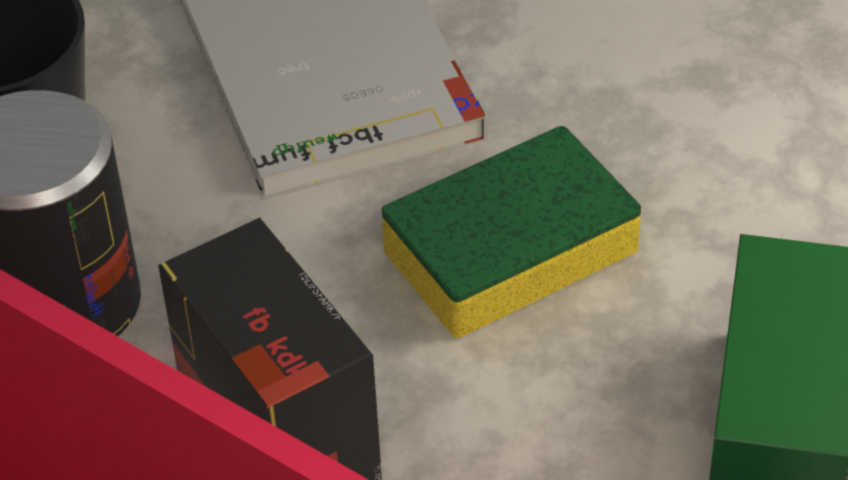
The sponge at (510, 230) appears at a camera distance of 38 inches.
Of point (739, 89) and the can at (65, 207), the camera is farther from point (739, 89).
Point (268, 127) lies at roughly 41 inches from the camera.
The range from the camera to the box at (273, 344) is 33 inches.
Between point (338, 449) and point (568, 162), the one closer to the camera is point (338, 449).
